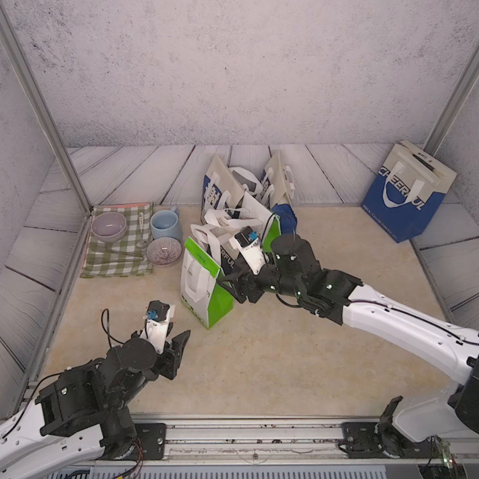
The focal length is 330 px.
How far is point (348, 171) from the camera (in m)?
1.162
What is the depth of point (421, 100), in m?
0.963
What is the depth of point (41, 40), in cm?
83.9
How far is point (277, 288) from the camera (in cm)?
63.9
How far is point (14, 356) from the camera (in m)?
0.851
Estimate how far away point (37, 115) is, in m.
0.956
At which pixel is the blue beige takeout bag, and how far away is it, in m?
(410, 183), 0.996 m
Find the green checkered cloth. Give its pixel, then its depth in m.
(128, 255), 1.090 m
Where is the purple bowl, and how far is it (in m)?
(109, 227), 1.130 m
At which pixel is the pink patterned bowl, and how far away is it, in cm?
(165, 250), 108.5 cm
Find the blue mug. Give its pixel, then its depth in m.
(164, 222), 1.124 m
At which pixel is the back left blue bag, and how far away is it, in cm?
(221, 189), 102.0 cm
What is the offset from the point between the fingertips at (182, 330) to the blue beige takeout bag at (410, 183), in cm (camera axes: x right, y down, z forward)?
65.1, -35.8, 28.6
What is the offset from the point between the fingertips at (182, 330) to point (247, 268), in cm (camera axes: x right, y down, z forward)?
13.6, -13.8, -4.8
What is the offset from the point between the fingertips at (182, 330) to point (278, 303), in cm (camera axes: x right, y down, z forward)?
20.3, -6.1, -1.7
